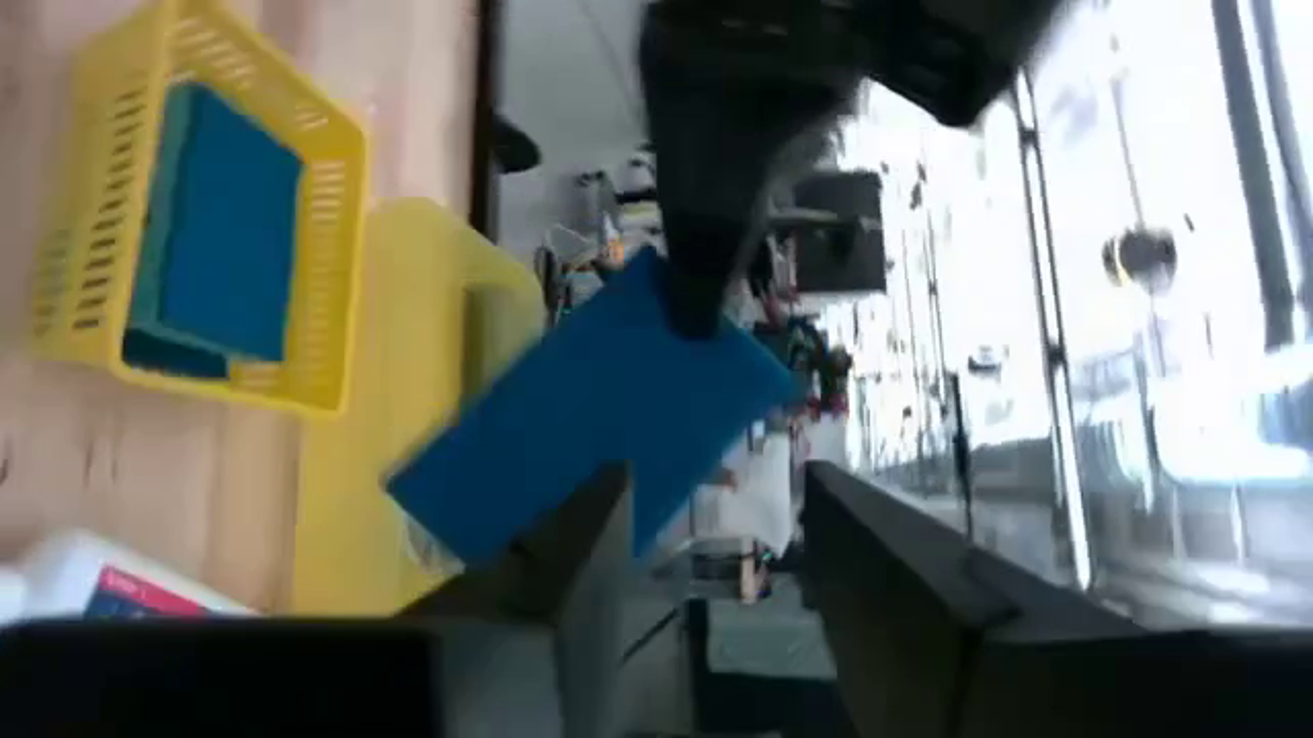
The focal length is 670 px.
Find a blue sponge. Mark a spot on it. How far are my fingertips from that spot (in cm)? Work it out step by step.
Where the fingertips would meet: at (720, 486), depth ≈ 10.9 cm
Blue sponge: at (622, 392), depth ≈ 18.7 cm
Ahead = object depth - fingertip depth = 18.7 - 10.9 = 7.8 cm
Right of the fingertips ≈ -2.0 cm
Down from the fingertips ≈ -1.3 cm
Straight-line distance = sqrt(ahead^2 + right^2 + down^2) = sqrt(7.8^2 + (-2.0)^2 + (-1.3)^2) = 8.2 cm
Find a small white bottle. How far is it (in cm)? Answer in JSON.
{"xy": [78, 577], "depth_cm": 22.0}
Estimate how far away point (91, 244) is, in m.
0.22
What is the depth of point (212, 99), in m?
0.27
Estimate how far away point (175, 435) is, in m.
0.29
